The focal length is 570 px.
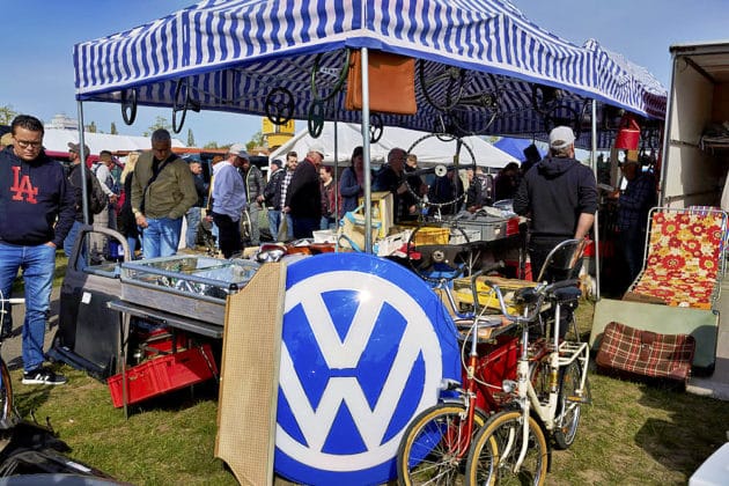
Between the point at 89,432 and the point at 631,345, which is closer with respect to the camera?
the point at 89,432

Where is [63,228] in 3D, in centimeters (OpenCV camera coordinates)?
(-230, -11, 437)

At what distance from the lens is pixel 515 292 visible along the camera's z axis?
3279mm

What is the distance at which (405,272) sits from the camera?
2883mm

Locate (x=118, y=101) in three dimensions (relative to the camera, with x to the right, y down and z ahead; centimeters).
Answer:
(-267, -154, 624)

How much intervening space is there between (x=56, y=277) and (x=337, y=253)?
7429 millimetres

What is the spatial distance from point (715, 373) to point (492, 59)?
306 cm

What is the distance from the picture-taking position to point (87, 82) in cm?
543

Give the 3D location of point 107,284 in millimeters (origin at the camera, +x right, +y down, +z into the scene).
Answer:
(-1981, 316, 4414)

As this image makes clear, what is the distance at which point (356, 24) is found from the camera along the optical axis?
10.8ft

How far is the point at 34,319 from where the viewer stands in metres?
4.38

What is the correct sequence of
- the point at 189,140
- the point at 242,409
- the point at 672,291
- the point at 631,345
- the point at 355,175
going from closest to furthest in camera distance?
the point at 242,409, the point at 631,345, the point at 672,291, the point at 355,175, the point at 189,140

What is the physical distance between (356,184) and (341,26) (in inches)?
140

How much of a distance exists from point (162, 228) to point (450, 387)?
416 centimetres

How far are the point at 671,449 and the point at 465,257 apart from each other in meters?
2.06

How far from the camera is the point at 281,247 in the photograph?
14.0 feet

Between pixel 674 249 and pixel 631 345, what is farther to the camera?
pixel 674 249

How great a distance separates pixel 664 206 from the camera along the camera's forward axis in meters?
6.45

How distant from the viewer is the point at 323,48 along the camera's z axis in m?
3.47

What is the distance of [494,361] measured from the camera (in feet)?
10.5

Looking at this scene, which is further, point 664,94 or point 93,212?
point 664,94

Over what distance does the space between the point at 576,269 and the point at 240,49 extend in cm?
313

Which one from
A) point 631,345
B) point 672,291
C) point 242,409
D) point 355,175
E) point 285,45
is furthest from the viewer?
point 355,175
